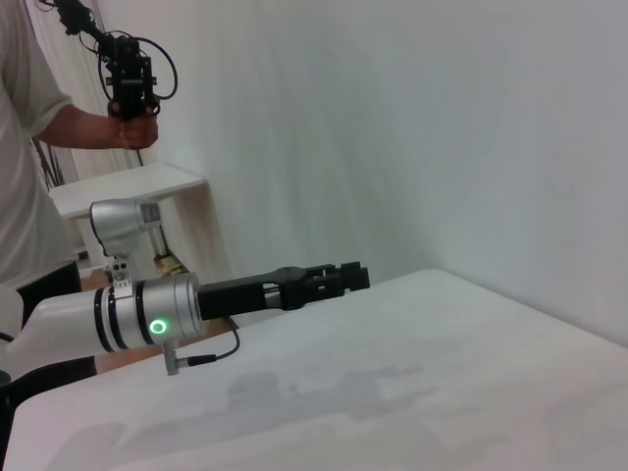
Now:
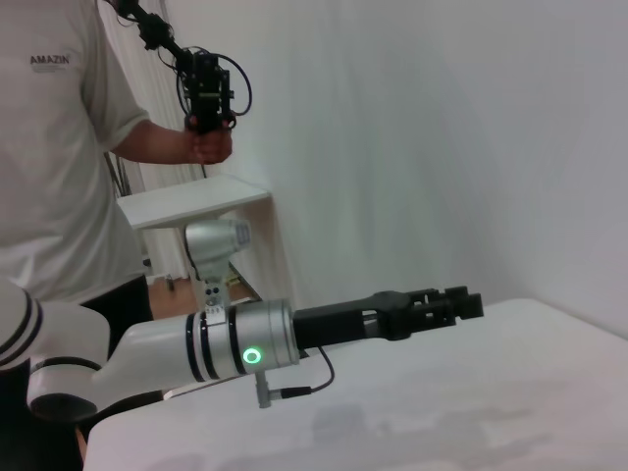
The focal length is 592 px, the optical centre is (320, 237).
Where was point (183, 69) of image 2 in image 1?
[106, 53]
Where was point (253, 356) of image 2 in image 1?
[159, 327]
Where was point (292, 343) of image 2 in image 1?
[197, 315]
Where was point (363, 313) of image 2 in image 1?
[264, 286]
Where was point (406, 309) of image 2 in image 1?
[300, 282]
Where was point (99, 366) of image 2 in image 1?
[12, 338]
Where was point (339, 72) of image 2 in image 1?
[263, 59]
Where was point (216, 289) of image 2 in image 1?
[123, 265]
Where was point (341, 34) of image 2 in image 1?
[264, 23]
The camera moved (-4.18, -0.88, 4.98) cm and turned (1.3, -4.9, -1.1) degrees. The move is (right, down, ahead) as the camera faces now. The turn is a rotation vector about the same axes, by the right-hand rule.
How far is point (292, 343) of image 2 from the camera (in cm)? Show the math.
Same point in image 1: (197, 315)
Lens distortion: small
Corrected for the turn = (197, 315) rotated by (-1.3, 4.9, 1.1) degrees = (247, 326)
Disparity in x = 247 - 292 = -45 px
Pixels from centre = 247 - 320 = -73 px
Depth = (focal length * move right - pixels from centre * move ahead) / disparity = (592 * (-4.18) - (-73) * 4.98) / (-45) = (-2474.56 - (-363.54)) / (-45) = -2111.02 / (-45) = 46.9 cm
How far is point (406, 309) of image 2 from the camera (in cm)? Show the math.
Same point in image 1: (300, 282)
Lens distortion: small
Corrected for the turn = (300, 282) rotated by (-1.3, 4.9, 1.1) degrees = (350, 296)
Disparity in x = 350 - 406 = -56 px
Pixels from centre = 350 - 320 = 30 px
Depth = (focal length * move right - pixels from centre * move ahead) / disparity = (592 * (-4.18) - 30 * 4.98) / (-56) = (-2474.56 - 149.4) / (-56) = -2623.96 / (-56) = 46.9 cm
